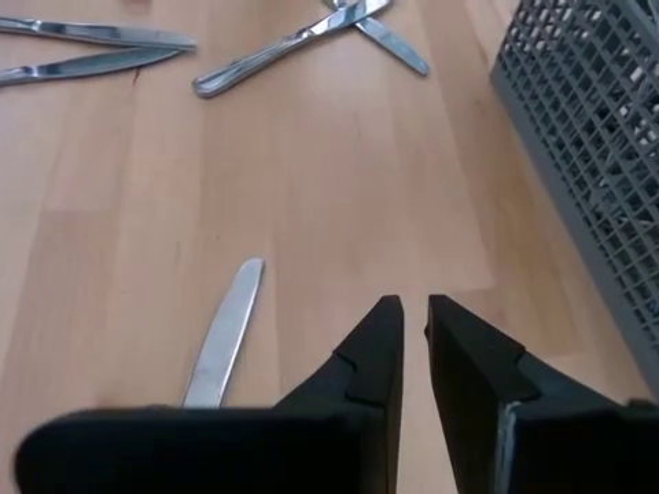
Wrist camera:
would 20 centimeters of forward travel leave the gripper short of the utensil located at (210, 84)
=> Yes.
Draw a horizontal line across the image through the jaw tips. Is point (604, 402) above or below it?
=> Below.
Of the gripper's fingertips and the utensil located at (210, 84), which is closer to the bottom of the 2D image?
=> The gripper's fingertips.
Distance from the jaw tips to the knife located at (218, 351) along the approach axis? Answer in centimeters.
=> ~11.7 centimeters.
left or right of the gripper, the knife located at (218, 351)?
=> Left.
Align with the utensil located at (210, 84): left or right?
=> Left.
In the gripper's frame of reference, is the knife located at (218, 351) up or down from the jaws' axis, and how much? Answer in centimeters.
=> Down 8.6 centimeters.
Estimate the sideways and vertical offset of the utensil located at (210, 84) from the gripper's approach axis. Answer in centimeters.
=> Left 13.6 centimeters; up 5.2 centimeters.
